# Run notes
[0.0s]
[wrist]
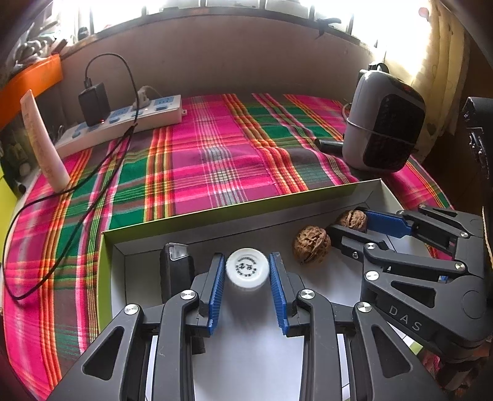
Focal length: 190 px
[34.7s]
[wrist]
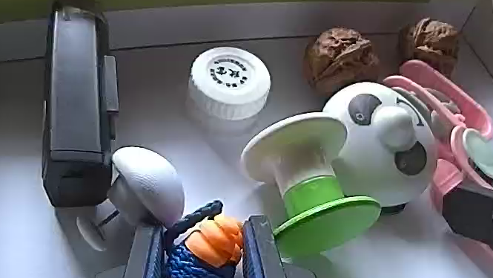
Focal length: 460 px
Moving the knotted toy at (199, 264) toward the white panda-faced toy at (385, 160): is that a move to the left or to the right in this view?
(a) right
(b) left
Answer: a
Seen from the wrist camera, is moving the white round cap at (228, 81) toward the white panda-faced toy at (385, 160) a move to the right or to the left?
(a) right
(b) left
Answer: a
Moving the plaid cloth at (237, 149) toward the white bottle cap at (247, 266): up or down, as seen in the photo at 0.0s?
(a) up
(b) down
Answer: b
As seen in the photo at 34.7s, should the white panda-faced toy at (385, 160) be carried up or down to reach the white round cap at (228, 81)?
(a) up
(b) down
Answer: a
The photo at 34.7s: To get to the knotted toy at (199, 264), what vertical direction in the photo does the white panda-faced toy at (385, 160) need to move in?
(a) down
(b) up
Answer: a
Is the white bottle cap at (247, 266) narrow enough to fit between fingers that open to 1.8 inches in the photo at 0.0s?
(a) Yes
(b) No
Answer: a
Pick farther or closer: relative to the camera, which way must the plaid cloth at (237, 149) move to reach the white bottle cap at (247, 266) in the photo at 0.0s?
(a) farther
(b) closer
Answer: b
